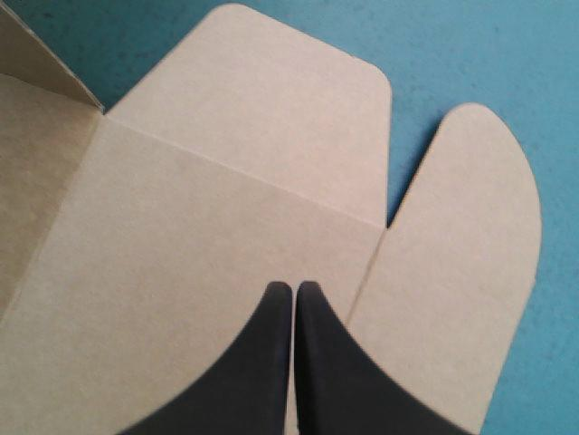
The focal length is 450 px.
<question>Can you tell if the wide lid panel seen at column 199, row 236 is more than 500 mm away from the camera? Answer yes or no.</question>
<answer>no</answer>
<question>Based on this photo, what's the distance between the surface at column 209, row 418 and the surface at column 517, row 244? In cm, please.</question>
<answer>~27.9 cm</answer>
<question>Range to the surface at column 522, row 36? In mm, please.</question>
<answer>~304 mm</answer>
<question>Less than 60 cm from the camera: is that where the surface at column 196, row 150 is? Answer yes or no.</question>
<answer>yes</answer>
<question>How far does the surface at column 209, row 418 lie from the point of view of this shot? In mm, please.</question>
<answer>~62 mm</answer>
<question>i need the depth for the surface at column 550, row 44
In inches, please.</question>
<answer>~12.0 in</answer>
